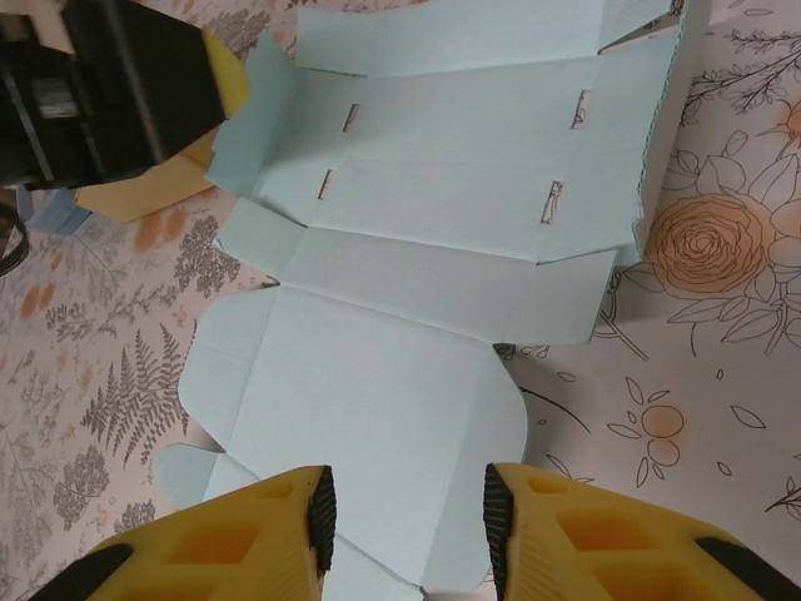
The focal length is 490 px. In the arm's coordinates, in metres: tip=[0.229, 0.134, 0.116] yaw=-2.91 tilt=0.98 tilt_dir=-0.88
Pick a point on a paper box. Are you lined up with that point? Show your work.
Paper box: at (402, 162)
Going straight down, the gripper lands at: (571, 494)
Gap right in the image ~ -0.065 m
Gap up in the image ~ 0.173 m
Image right, in the arm's axes = (cos(yaw), sin(yaw)) = (cos(-2.91), sin(-2.91)) = (-0.973, -0.230)
Image up, in the arm's axes = (-sin(yaw), cos(yaw)) = (0.230, -0.973)
Move = gap right * image right + gap up * image up = -0.065 * (-0.973, -0.230) + 0.173 * (0.230, -0.973) = (0.103, -0.153) m
Target = tip + move = (0.229, 0.134) + (0.103, -0.153) = (0.332, -0.019) m
Length of the move = sqrt(0.103**2 + (-0.153)**2) = 0.184 m
Lined up (within 0.02 m)? 0.184 >= 0.02, so no
